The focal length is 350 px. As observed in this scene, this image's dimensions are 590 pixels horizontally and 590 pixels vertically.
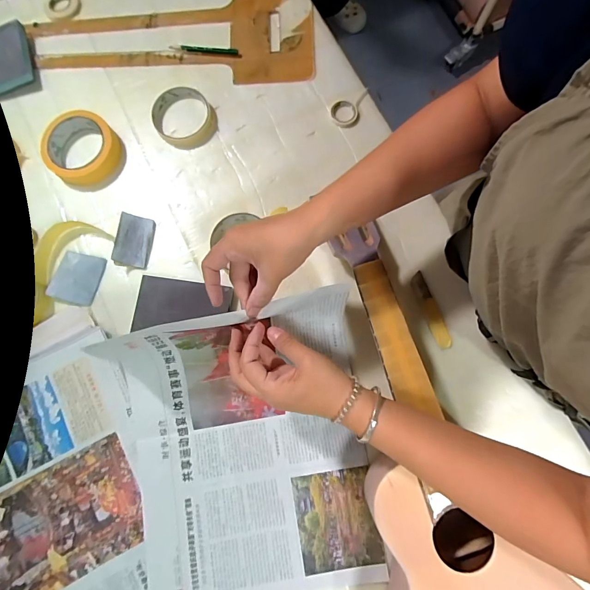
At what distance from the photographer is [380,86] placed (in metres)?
1.390

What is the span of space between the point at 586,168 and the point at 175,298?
416 mm

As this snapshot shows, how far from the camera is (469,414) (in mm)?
427

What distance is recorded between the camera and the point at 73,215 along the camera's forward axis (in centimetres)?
48.9

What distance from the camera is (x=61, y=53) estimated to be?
0.542 m

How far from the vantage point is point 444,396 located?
16.88 inches

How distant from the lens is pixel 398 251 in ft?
1.560

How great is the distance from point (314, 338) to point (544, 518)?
26.3 cm

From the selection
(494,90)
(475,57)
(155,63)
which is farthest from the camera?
(475,57)

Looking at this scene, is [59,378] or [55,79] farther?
[55,79]

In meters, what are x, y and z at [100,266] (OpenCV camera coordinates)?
(-0.258, -0.038, 0.472)

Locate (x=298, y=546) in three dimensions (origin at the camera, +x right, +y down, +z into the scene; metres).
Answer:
(0.005, 0.291, 0.411)

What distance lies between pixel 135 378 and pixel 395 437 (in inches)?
12.43

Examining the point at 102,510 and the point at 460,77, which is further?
the point at 460,77

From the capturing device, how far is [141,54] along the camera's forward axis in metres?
0.535

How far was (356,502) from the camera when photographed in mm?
417

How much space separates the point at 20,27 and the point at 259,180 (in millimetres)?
433

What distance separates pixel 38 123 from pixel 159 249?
0.872ft

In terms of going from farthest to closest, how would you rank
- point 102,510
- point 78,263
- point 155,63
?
point 155,63 > point 78,263 > point 102,510

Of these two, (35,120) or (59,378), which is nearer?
(59,378)

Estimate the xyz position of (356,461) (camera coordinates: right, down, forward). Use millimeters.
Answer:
(73, 199, 423)

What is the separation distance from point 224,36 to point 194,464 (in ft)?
1.966

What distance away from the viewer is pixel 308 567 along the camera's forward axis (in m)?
0.406
